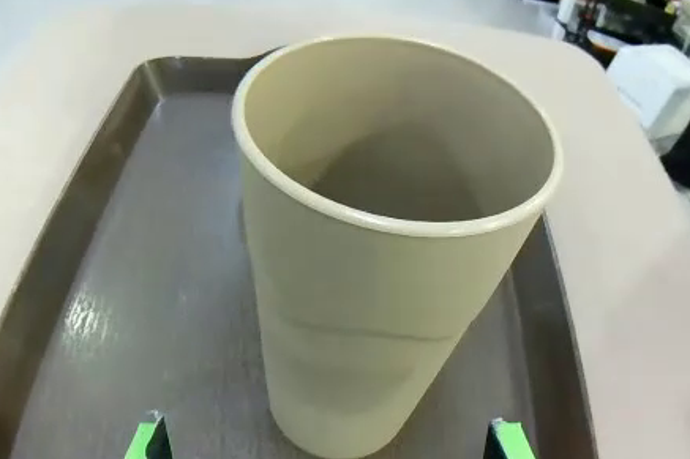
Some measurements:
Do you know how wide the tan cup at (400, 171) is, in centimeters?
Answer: about 7.5 centimeters
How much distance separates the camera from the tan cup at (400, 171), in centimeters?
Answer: about 20.0 centimeters
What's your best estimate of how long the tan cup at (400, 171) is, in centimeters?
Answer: about 11.9 centimeters
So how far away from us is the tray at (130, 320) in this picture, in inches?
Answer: about 11.3 inches
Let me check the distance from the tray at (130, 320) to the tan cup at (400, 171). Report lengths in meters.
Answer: about 0.166 meters
